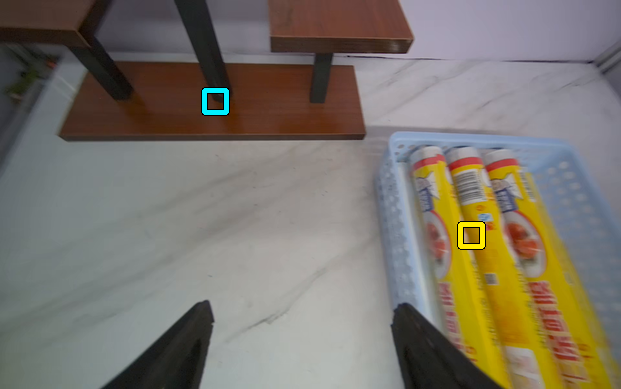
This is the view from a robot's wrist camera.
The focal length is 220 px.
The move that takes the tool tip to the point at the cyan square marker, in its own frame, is 0.15 m to the left, 0.05 m up and 0.32 m forward.
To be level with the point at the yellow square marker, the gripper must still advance 0.15 m.
